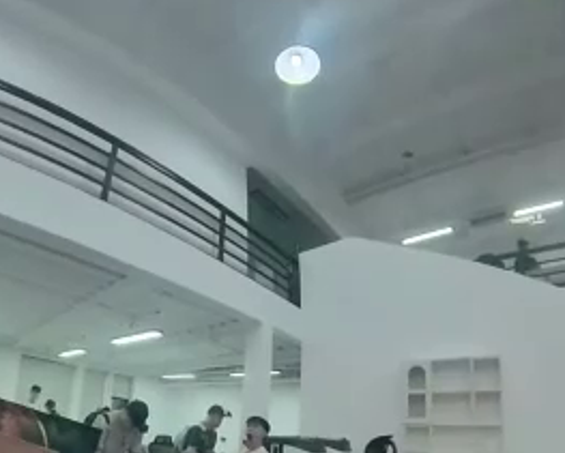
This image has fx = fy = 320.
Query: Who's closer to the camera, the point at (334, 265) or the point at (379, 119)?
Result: the point at (334, 265)
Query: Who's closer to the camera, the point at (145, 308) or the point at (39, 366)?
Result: the point at (145, 308)
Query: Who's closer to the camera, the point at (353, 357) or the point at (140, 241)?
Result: the point at (140, 241)
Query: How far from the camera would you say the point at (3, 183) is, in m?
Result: 1.97 meters
